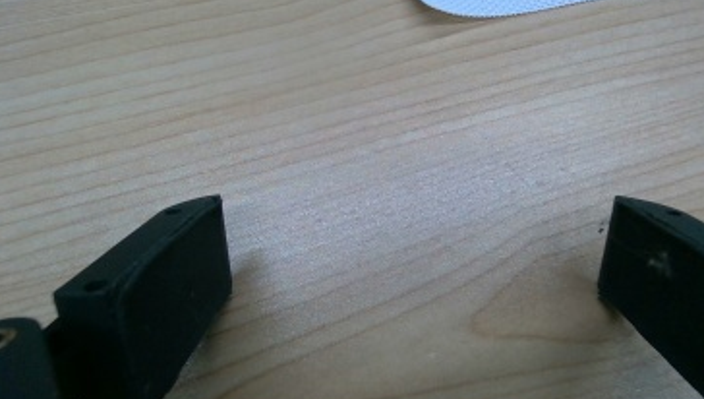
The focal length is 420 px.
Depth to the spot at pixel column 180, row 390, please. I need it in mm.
91 mm
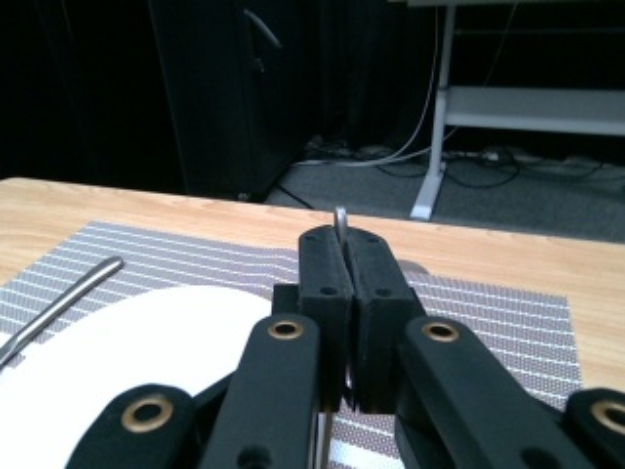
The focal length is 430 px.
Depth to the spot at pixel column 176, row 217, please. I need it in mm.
443 mm
